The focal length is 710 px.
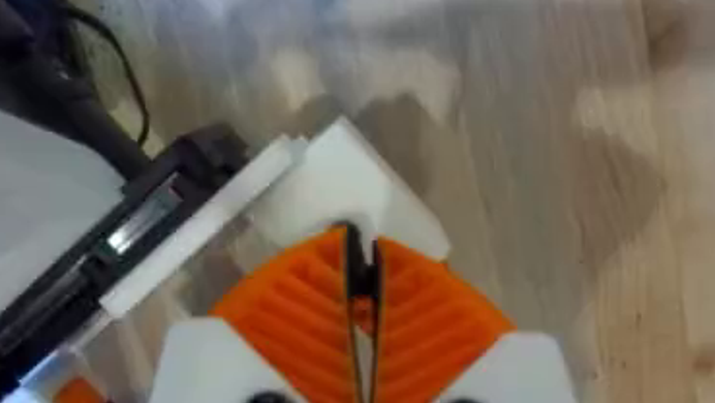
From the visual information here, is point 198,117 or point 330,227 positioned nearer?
point 330,227

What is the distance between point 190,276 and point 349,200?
0.753ft

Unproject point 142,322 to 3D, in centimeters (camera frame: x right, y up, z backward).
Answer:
(-13.0, -7.3, -42.6)

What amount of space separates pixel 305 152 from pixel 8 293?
0.091 metres

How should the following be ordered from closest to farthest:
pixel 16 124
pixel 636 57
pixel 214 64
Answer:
pixel 16 124
pixel 636 57
pixel 214 64

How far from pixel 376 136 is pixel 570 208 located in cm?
10.8

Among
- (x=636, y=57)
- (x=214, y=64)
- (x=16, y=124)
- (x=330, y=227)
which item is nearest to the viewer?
(x=16, y=124)

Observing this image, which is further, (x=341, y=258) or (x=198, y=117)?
(x=198, y=117)

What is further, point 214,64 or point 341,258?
point 214,64

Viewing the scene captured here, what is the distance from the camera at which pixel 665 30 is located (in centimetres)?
34.5

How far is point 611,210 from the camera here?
1.207ft

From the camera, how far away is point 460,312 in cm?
16.6

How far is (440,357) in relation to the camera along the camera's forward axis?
0.509 feet

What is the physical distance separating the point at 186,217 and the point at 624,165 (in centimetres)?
24.7

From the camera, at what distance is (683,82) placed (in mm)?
349

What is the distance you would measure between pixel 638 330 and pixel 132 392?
30.2 centimetres

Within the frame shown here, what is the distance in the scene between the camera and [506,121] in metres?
0.366

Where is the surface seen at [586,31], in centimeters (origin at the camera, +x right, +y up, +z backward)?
(11.2, 8.3, -35.1)

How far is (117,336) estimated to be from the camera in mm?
432

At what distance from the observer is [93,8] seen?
15.27 inches

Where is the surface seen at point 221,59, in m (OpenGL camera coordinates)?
(-0.073, 0.076, -0.383)

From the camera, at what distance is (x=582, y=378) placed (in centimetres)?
39.0

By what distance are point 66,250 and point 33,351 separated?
50 mm
